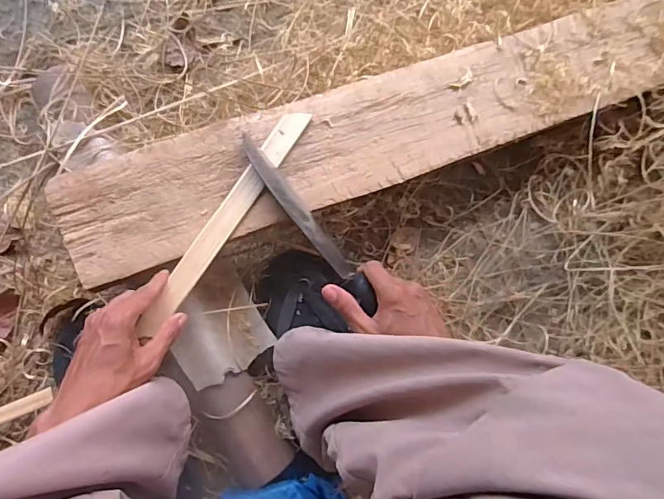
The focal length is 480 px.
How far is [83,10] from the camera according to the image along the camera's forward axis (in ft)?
2.06

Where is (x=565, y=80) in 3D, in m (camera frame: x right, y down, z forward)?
(0.269, -0.198, 0.629)

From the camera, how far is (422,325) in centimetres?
48.2

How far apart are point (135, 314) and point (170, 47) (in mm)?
390

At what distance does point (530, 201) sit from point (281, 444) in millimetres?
447

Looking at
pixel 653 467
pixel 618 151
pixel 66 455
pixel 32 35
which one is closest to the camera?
pixel 653 467

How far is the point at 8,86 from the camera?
59.0cm

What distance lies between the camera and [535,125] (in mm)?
621

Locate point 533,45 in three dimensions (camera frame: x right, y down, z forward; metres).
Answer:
(0.236, -0.245, 0.640)

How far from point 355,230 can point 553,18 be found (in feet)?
1.20

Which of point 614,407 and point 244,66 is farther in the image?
point 244,66

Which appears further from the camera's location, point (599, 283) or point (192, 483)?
point (599, 283)

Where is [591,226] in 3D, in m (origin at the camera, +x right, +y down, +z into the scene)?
(0.331, -0.027, 0.687)

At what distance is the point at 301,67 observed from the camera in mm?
630

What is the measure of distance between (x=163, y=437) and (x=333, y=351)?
0.17 meters

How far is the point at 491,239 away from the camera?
67.4 cm

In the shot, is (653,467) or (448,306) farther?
(448,306)

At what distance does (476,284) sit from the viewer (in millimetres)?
649

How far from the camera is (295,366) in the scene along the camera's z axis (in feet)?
1.55

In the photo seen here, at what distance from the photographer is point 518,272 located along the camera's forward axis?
0.66m

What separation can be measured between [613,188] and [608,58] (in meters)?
0.16

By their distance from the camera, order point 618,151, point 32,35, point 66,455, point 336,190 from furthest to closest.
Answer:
point 618,151
point 32,35
point 336,190
point 66,455

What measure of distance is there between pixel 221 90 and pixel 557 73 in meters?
0.40
